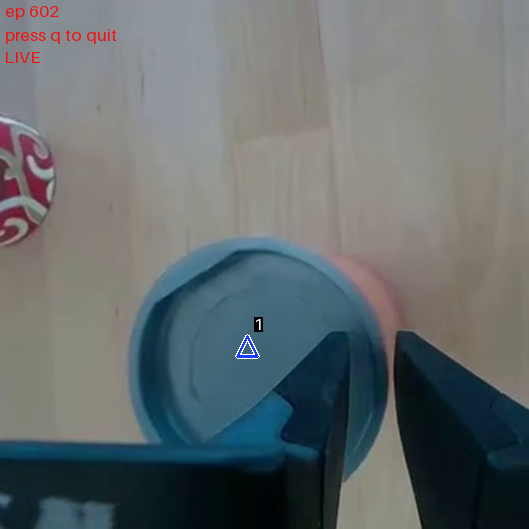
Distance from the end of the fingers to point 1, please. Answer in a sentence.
The gap from the gripper tips to point 1 is around 0.031 m.
